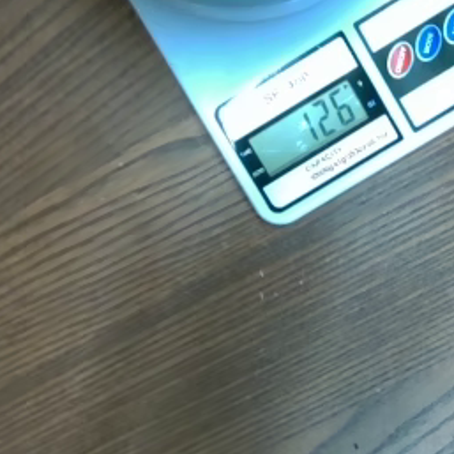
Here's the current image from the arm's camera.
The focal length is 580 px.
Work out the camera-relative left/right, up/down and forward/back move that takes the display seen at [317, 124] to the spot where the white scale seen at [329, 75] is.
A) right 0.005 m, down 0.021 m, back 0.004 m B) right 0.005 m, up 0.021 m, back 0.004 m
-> B
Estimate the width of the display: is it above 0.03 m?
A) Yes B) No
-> B
